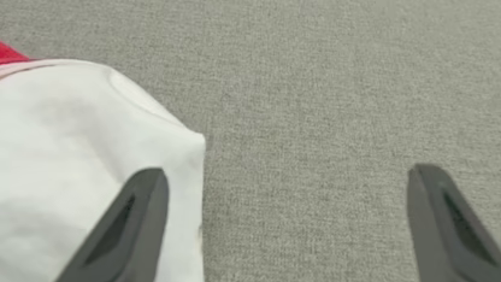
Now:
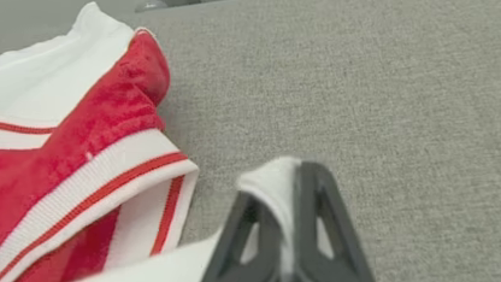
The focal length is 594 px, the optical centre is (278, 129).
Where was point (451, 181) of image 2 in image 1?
[322, 90]
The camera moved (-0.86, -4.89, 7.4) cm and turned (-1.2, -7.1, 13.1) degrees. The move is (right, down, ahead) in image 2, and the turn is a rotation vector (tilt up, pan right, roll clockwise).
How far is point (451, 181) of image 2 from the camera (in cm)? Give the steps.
In image 1: (322, 90)
Lens distortion: small
Without the rotation = (322, 90) rotated by (1.2, 7.1, -13.1) degrees = (385, 59)
Parallax in y = 59 - 181 = -122 px
Pixels from centre = 59 - 129 = -70 px
Depth = (focal length * move down - pixels from centre * move ahead) / parallax = (594 * (-4.89) - (-70) * 7.4) / (-122) = (-2904.66 - (-518)) / (-122) = -2386.66 / (-122) = 19.6 cm
